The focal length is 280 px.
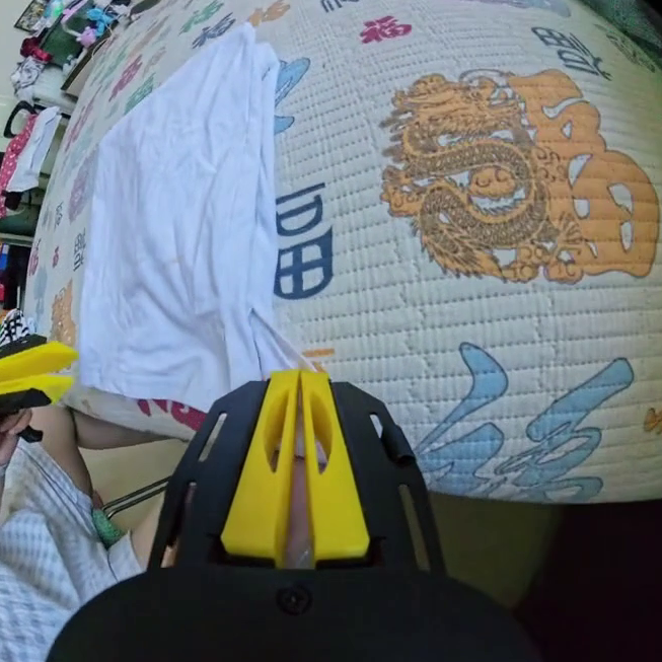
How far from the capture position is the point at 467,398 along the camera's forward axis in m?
0.145

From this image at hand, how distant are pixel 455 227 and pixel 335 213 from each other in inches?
2.93

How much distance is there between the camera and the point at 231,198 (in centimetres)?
20.9

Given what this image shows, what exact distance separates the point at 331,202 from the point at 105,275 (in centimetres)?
27.7

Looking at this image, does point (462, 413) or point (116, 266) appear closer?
point (462, 413)

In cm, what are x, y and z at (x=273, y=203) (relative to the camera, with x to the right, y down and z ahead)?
(-4.0, -9.4, 19.8)

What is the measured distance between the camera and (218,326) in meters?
0.198

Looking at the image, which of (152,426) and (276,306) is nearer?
(276,306)

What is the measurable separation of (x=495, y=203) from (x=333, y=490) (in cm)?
16.6

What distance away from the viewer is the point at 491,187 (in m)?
0.143

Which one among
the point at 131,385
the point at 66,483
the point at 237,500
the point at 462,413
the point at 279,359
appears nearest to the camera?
the point at 237,500

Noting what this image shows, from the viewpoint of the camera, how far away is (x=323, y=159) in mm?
185

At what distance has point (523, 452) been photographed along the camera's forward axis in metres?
0.137

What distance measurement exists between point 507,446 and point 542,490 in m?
0.053

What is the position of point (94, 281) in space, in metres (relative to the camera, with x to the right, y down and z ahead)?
(-0.284, -0.074, 0.274)

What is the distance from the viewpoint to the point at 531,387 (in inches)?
5.23

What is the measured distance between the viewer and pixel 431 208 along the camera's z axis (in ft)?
0.512

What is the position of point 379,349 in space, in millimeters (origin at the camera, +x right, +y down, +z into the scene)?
(28, 10, 161)

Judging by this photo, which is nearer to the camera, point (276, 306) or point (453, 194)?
point (453, 194)

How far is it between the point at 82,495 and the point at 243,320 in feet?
1.776

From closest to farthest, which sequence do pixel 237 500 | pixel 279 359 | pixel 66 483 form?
pixel 237 500
pixel 279 359
pixel 66 483

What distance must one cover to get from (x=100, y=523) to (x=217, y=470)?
0.552m

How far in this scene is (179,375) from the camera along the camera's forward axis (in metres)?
0.215
